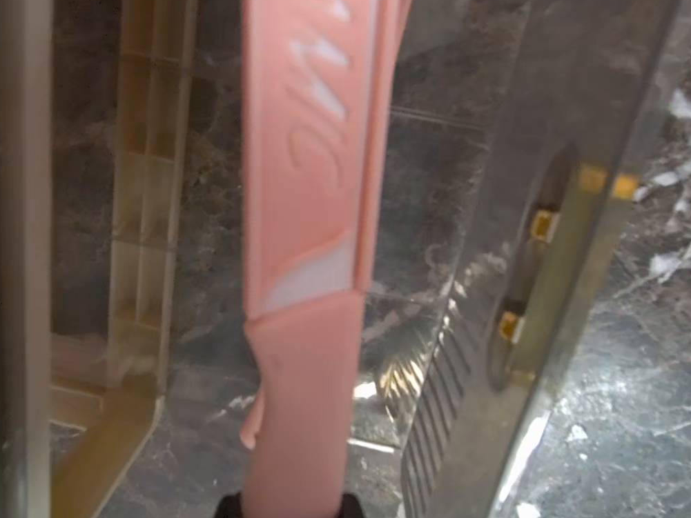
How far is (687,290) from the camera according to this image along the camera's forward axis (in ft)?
0.542

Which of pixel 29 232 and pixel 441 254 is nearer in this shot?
pixel 29 232

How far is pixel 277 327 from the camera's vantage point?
0.065 meters

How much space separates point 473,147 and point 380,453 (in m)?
0.114

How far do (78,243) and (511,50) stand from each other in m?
0.161

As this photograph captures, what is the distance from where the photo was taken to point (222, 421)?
18.9 cm

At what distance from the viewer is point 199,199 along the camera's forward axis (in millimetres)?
163

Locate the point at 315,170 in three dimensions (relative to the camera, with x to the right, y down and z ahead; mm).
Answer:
(-4, -10, 57)

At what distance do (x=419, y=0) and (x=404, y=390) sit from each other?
0.125m

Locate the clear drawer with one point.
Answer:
[571,62]

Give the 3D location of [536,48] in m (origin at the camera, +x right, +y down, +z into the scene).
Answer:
(0.055, -0.058, 0.146)

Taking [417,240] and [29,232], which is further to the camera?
[417,240]

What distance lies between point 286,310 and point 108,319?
0.453ft

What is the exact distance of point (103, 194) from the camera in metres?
0.160

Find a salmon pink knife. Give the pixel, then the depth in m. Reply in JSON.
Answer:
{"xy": [304, 134], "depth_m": 0.055}

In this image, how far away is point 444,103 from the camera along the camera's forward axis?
15.2 cm

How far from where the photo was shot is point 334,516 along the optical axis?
0.083 m

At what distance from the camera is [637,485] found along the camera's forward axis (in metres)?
0.185

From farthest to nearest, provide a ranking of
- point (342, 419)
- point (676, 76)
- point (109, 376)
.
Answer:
1. point (109, 376)
2. point (676, 76)
3. point (342, 419)
